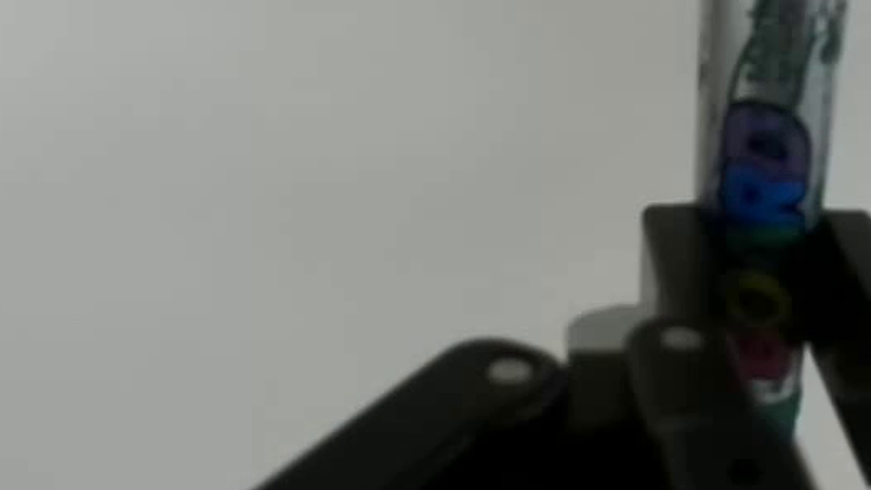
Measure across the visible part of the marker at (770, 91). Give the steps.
Real size: about 1.7 cm
Edges: (698, 86), (834, 97)
Size in the image = sqrt((834 - 698)^2 + (97 - 86)^2) = 136 px
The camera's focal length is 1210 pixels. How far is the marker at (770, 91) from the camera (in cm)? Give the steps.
Distance = focal length * real size / size in the image = 1210 * 1.7 / 136 = 15.1 cm
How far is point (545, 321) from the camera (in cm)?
41.7
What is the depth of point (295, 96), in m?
0.361
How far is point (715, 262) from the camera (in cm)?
16.4
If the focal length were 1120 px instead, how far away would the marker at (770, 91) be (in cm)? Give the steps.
Distance = focal length * real size / size in the image = 1120 * 1.7 / 136 = 14.0 cm
